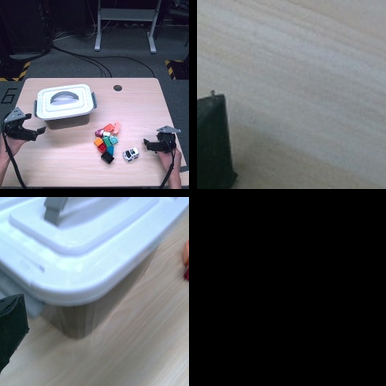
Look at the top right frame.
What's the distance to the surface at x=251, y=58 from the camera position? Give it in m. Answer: 0.120
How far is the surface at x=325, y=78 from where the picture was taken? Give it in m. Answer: 0.113
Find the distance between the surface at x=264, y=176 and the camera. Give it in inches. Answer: 4.0
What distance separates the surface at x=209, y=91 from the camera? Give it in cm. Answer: 11.7
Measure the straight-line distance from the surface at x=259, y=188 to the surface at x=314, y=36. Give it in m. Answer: 0.053
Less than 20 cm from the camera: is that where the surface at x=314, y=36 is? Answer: yes
